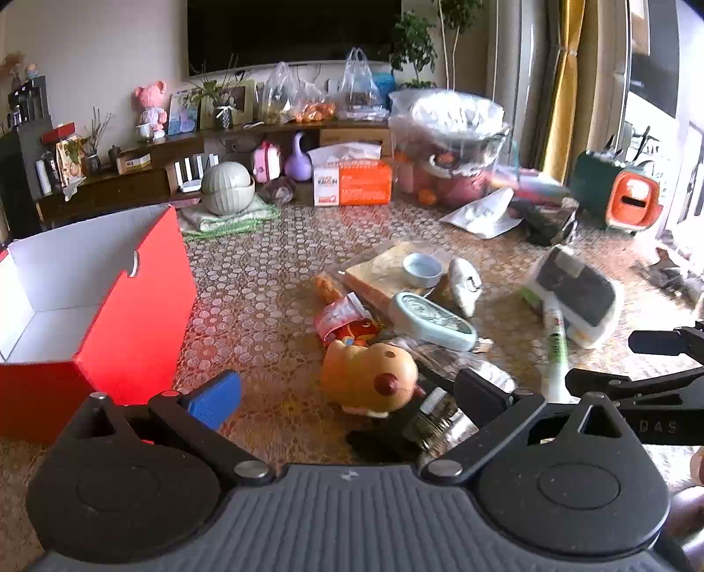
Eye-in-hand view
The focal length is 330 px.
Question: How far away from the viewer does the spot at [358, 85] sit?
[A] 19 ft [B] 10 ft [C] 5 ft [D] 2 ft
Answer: [C] 5 ft

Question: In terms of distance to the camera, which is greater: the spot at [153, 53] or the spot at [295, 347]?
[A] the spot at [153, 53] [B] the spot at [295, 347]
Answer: [A] the spot at [153, 53]

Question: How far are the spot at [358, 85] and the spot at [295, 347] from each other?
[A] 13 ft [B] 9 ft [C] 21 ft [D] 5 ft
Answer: [D] 5 ft

